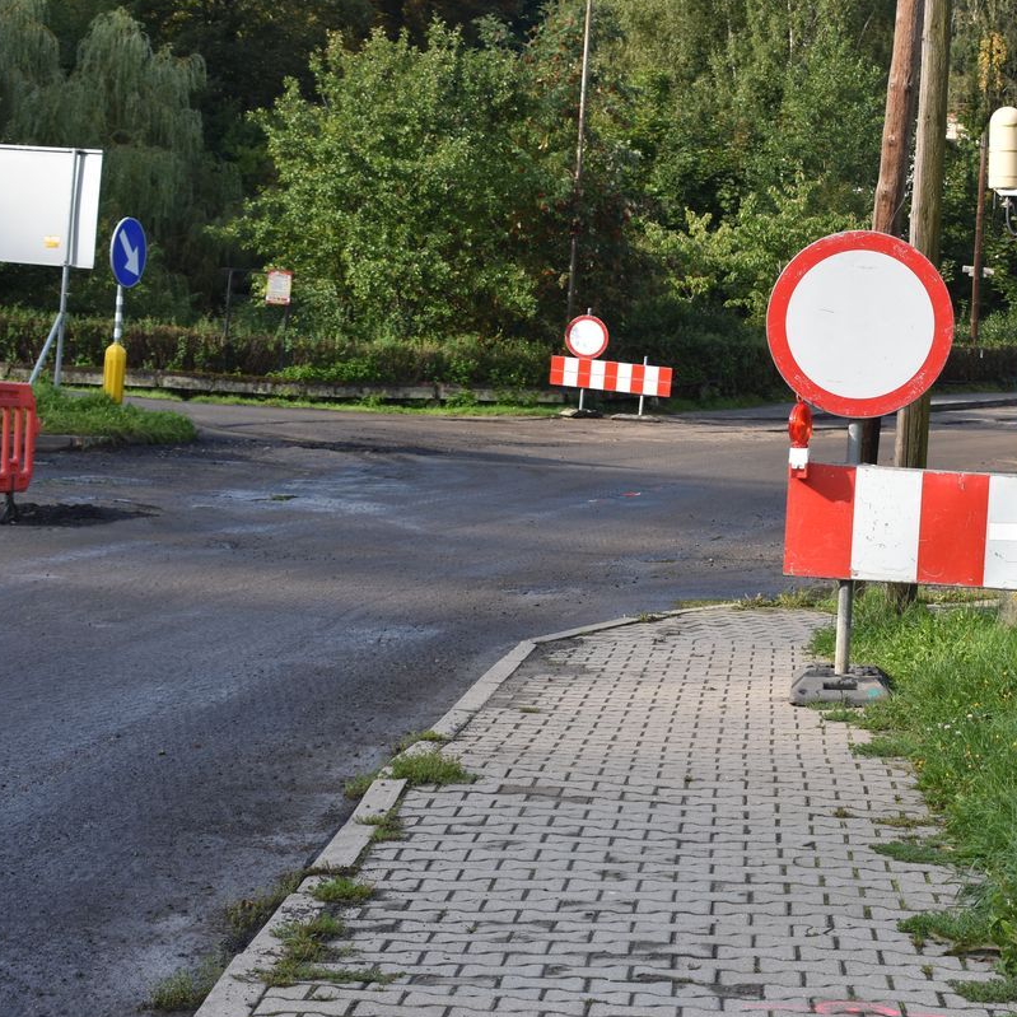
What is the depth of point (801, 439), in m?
9.094
